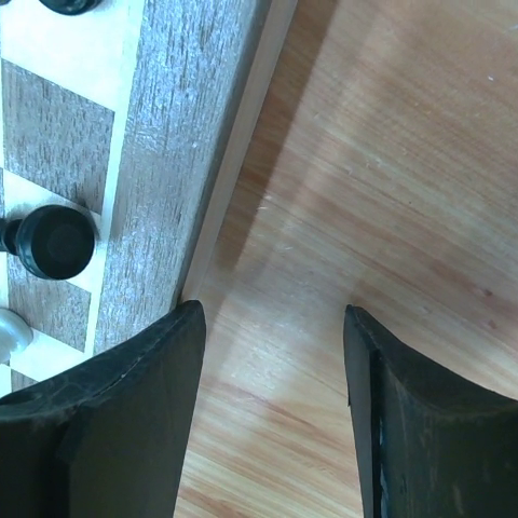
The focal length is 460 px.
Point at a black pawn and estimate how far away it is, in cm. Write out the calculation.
Pixel: (48, 237)
Endpoints: (38, 208), (38, 276)
Size in pixels = 276 - 208 = 68 px
Physical size: about 2.0 cm
Depth = focal length * physical size / size in pixels = 460 * 2.0 / 68 = 13.5 cm
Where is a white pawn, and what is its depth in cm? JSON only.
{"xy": [3, 337], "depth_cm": 17.2}
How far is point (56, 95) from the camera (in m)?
0.128
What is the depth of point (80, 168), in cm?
13.8
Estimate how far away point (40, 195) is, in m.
0.145
